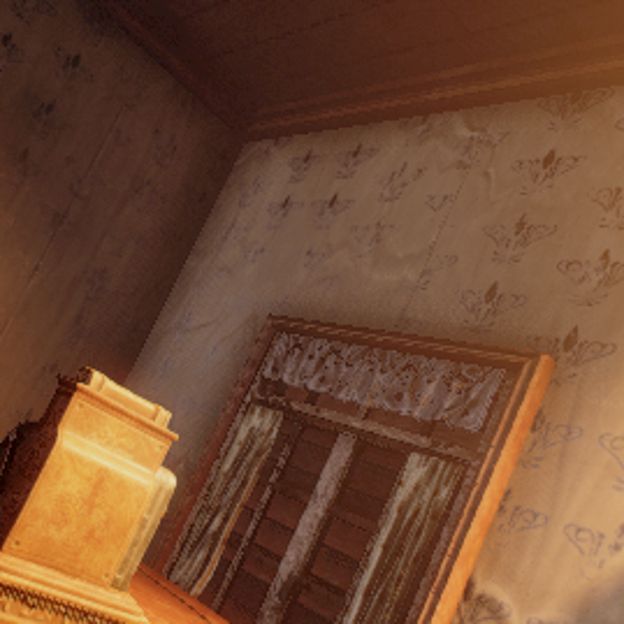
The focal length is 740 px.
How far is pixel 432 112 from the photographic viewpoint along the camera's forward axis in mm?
4161

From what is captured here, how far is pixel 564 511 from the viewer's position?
2.69 m

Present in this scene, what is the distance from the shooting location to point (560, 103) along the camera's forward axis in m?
3.66

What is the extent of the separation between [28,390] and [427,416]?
2476 millimetres

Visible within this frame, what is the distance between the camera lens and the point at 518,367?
2996 mm

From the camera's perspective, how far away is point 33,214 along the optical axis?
423 centimetres

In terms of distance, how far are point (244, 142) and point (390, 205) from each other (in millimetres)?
1672

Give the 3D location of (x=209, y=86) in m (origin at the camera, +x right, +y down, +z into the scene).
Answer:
(-0.71, -1.48, 4.96)

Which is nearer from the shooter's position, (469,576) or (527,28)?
(469,576)

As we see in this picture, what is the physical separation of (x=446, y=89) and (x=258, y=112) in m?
1.52

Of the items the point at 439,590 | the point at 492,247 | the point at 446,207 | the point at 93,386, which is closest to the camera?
the point at 93,386

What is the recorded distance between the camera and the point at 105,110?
4.51 metres

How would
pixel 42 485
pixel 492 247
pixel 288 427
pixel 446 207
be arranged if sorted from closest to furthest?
1. pixel 42 485
2. pixel 492 247
3. pixel 446 207
4. pixel 288 427

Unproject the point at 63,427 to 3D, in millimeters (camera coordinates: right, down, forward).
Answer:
(-583, 272, 1642)

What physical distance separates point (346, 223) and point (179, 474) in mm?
1643

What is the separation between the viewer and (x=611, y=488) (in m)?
2.64

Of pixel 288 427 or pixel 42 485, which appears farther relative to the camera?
pixel 288 427

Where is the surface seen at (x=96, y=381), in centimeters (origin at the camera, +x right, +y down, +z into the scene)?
(-52, 17, 170)

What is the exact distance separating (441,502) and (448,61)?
2314 mm

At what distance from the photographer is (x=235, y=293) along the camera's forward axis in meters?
4.48

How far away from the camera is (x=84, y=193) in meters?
4.45

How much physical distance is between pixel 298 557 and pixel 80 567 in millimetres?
1710
